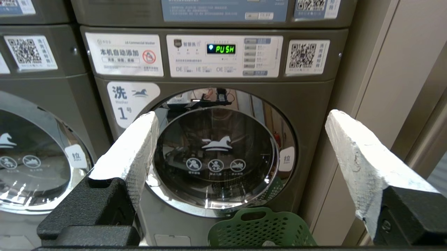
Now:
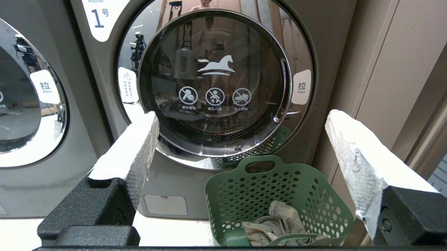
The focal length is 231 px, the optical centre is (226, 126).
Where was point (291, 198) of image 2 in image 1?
[280, 238]
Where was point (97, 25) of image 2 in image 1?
[122, 117]
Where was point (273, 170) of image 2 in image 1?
[265, 217]
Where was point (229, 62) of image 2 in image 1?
[227, 141]
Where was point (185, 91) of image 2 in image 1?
[191, 161]
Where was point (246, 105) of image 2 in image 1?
[241, 171]
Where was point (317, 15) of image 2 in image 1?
[298, 111]
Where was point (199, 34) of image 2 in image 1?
[204, 123]
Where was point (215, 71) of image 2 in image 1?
[216, 148]
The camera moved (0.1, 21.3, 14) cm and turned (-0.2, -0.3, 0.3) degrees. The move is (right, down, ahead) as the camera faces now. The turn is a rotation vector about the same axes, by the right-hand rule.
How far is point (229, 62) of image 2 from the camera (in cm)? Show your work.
In image 1: (227, 141)
Lens distortion: small
Without the rotation = (227, 141) rotated by (0.2, 0.3, -0.3) degrees = (228, 140)
Shift in y = 140 - 62 = 78 px
Pixels from centre = 140 - 126 = 14 px
Depth = (focal length × move down - pixels from centre × move ahead) / shift = (231 × 21.3 - 14 × 14) / 78 = (4920.3 - 196) / 78 = 4724.3 / 78 = 60.6 cm
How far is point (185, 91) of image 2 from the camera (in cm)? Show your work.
In image 1: (191, 161)
Lens distortion: small
Without the rotation = (191, 161) rotated by (0.2, 0.3, -0.3) degrees = (192, 160)
Shift in y = 160 - 91 = 69 px
Pixels from centre = 160 - 126 = 34 px
Depth = (focal length × move down - pixels from centre × move ahead) / shift = (231 × 21.3 - 34 × 14) / 69 = (4920.3 - 476) / 69 = 4444.3 / 69 = 64.4 cm
